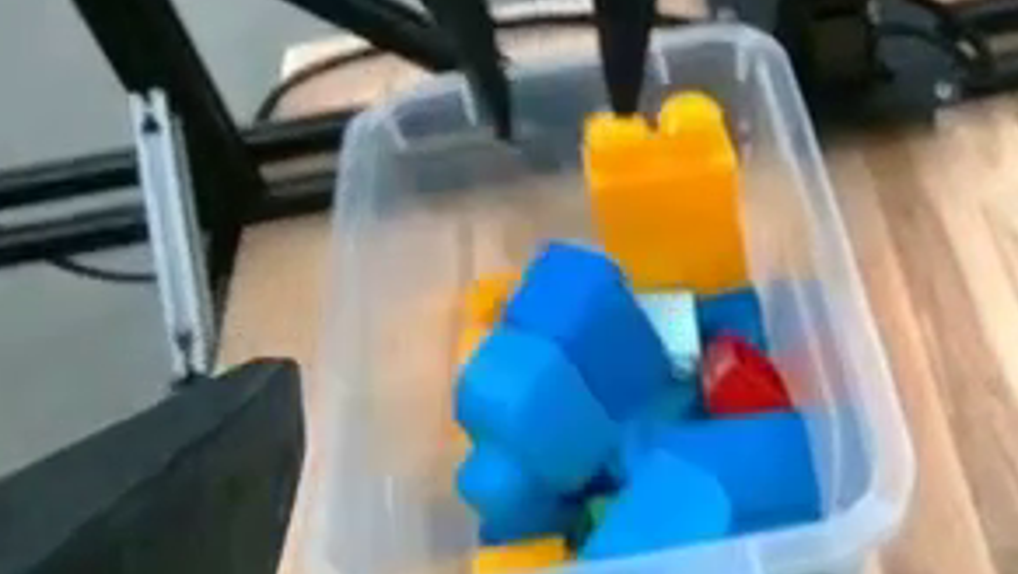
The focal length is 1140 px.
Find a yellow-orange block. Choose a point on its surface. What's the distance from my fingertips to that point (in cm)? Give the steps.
Where the fingertips would meet: at (715, 411), depth ≈ 10.9 cm
Yellow-orange block: at (669, 194), depth ≈ 49.2 cm
Ahead = object depth − fingertip depth = 49.2 − 10.9 = 38.3 cm
Right of the fingertips ≈ 1.7 cm
Down from the fingertips ≈ -2.9 cm
Total distance = √(ahead² + right² + down²) = √(38.3² + 1.7² + (-2.9)²) = 38.4 cm
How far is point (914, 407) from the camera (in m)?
0.52
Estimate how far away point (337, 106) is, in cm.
74.3
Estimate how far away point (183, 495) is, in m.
0.08
